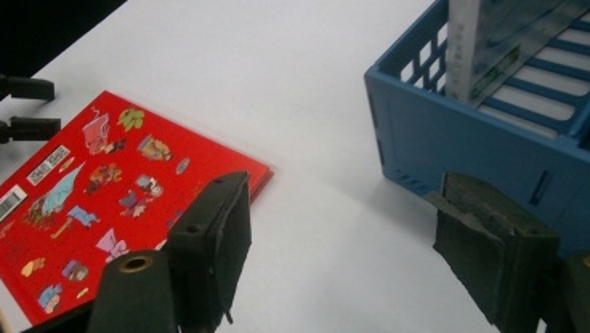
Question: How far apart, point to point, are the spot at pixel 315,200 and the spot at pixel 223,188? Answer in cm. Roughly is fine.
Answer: About 15 cm

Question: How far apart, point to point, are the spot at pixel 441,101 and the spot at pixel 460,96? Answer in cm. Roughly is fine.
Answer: About 9 cm

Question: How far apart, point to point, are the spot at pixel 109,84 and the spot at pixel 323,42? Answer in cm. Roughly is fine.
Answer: About 25 cm

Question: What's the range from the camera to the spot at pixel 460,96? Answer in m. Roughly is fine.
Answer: About 0.21 m

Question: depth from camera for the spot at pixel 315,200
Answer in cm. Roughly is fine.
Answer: About 23 cm

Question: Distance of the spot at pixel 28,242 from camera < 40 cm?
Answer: Yep

